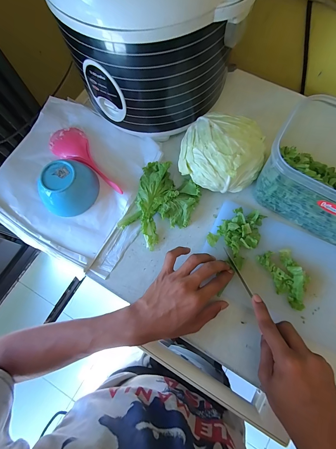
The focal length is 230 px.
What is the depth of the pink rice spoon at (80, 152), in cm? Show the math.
Edge pixels: (49, 148), (122, 191)
Actual size parallel to the image plane ≈ 15.2 cm
Apparent size = √((122 − 49)² + (191 − 148)²) = 85 px
Distance = focal length × actual size / apparent size = 230 × 15.2 / 85 = 41.1 cm
